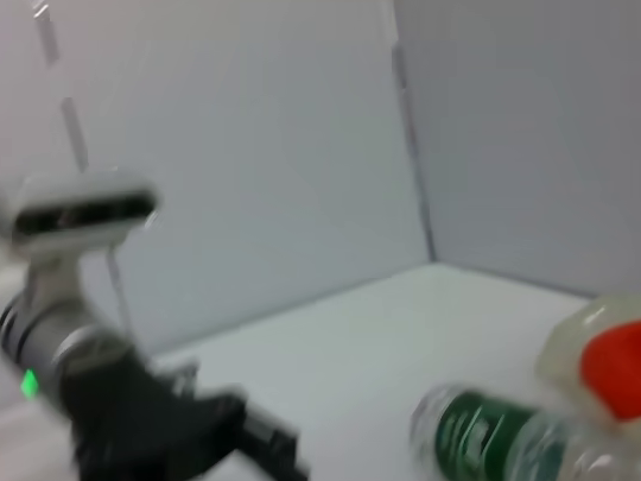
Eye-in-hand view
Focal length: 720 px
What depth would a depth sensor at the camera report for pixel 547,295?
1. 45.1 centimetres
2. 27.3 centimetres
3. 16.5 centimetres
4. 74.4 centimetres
4
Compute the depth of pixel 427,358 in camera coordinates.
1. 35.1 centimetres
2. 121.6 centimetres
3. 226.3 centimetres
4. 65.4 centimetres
4
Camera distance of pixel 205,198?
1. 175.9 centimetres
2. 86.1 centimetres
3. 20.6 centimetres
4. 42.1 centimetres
2
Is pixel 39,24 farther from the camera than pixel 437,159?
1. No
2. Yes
1
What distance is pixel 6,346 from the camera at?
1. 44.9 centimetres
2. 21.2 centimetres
1
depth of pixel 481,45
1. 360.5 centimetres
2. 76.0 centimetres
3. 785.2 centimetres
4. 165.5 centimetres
2
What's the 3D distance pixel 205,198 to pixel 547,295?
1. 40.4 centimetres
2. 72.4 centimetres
1
